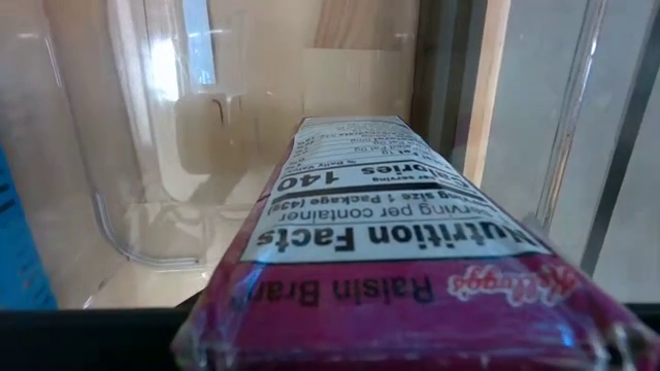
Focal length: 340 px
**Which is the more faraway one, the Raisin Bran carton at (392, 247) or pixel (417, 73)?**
pixel (417, 73)

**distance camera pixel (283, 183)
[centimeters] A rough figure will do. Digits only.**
8

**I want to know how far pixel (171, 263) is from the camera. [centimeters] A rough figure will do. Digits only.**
17

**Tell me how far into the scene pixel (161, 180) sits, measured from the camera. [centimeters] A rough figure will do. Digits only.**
16

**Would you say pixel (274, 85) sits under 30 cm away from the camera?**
Yes

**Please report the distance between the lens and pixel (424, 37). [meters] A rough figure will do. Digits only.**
0.15

